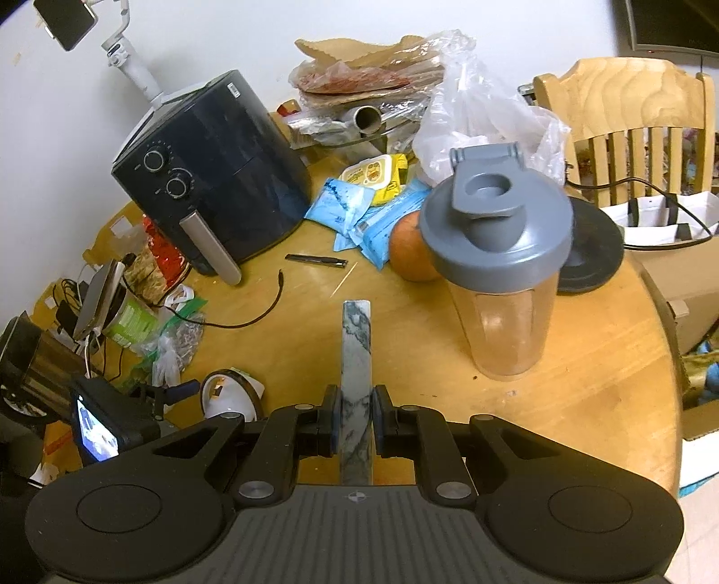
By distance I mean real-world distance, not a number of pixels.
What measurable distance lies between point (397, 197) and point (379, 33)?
495 mm

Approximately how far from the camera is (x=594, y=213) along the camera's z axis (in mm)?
316

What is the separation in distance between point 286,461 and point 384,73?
44.6cm

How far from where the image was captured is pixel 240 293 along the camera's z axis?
0.524 meters

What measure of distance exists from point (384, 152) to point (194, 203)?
0.993ft

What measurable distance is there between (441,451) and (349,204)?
1.461 feet

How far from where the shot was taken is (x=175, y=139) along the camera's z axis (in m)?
0.369

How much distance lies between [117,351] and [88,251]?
0.456 metres

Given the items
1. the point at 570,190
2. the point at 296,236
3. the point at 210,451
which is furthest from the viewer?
the point at 296,236

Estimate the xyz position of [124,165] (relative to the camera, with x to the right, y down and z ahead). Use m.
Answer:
(-0.342, -0.217, 0.375)

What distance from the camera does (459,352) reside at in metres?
0.320

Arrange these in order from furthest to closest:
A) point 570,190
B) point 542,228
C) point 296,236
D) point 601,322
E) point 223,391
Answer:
point 296,236 → point 570,190 → point 223,391 → point 601,322 → point 542,228

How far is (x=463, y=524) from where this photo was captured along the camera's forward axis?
4.7 centimetres

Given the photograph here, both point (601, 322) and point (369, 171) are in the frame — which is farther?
point (369, 171)

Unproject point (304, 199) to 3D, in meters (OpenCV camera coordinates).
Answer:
(-0.087, -0.193, 0.548)

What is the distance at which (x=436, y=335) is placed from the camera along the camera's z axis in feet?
1.121

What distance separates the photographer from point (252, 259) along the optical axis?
566 mm

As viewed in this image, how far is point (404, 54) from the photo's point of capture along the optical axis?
1.160ft

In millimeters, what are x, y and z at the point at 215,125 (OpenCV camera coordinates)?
(-196, -259, 386)

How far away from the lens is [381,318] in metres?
0.382

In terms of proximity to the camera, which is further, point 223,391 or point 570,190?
point 570,190

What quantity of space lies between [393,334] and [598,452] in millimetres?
243

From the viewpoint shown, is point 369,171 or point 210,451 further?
point 369,171
